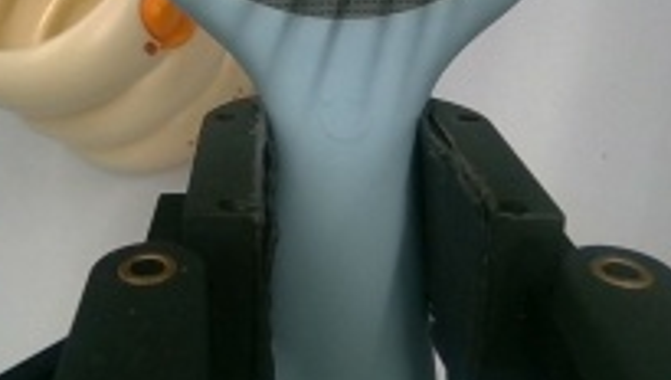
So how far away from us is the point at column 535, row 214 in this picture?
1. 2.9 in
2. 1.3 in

1

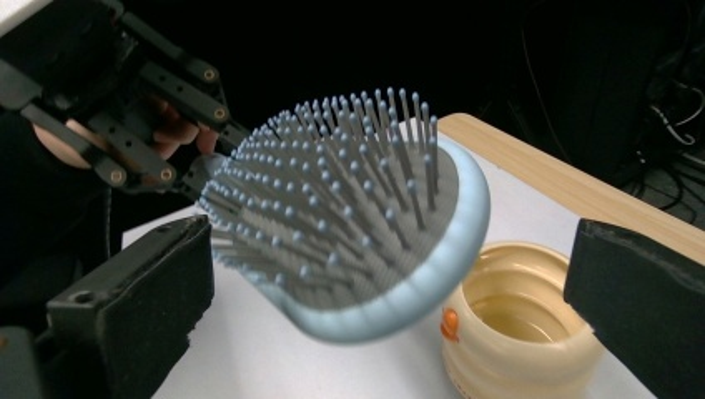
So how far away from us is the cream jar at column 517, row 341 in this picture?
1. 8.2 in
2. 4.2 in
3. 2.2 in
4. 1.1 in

1

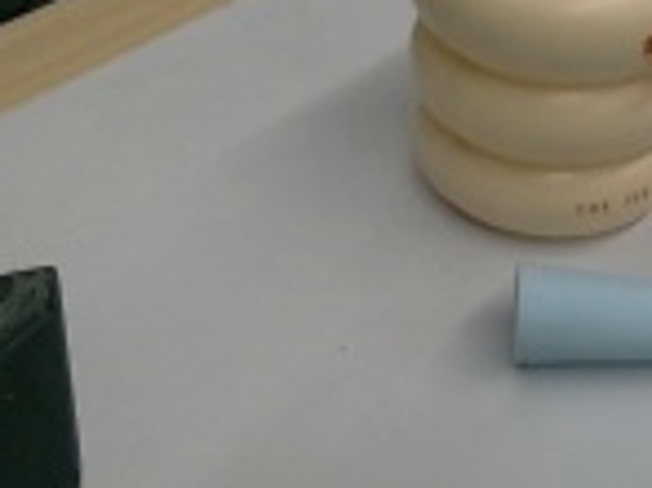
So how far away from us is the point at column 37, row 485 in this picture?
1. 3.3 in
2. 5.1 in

1

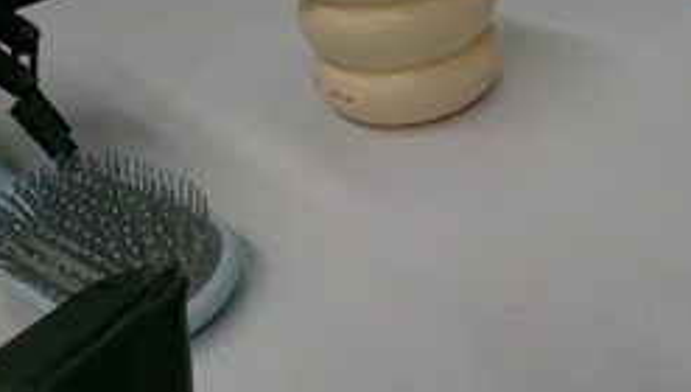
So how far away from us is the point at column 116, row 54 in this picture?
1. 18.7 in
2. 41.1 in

1

